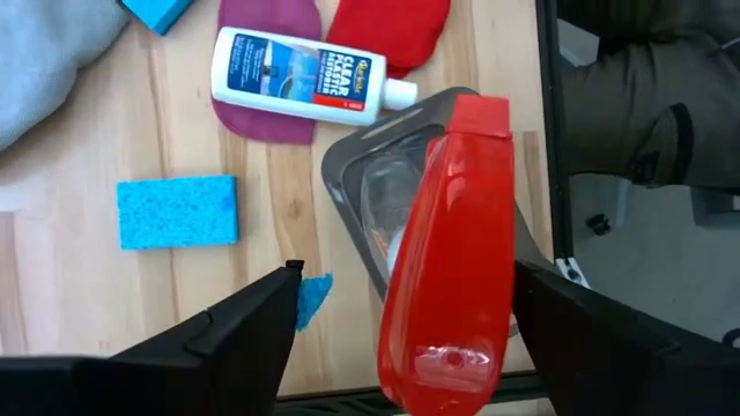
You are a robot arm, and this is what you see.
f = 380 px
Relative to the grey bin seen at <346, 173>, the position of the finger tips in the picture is lower.
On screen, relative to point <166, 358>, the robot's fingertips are higher.
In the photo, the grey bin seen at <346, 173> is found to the left of the gripper.
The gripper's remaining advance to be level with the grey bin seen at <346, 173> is 10 inches.
